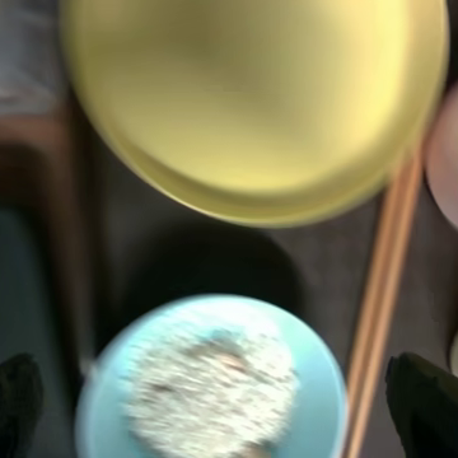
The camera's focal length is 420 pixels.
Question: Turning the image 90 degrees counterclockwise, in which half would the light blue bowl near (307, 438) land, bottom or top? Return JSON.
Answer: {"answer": "top"}

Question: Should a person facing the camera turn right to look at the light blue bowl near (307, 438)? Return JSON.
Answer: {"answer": "no"}

